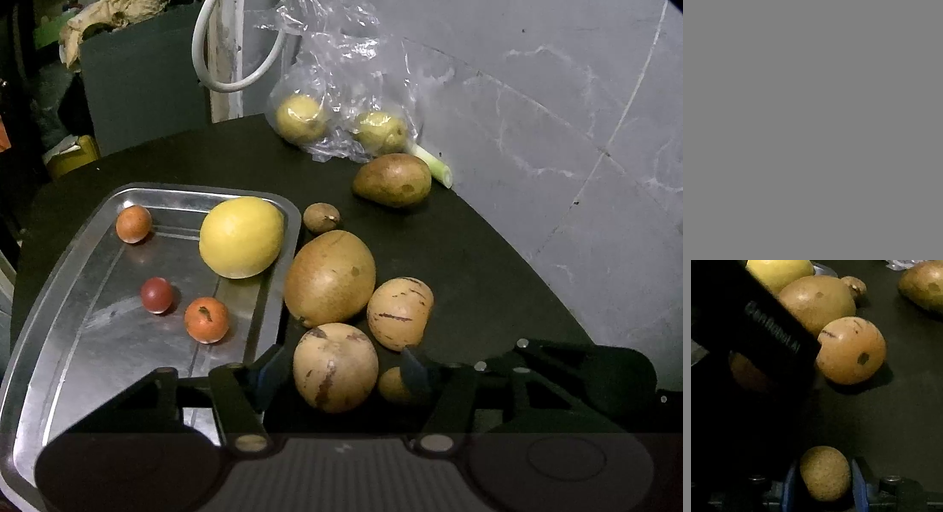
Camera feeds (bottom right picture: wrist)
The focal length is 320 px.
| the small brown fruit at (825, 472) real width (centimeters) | 2.2 |
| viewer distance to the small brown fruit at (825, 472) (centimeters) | 13.8 |
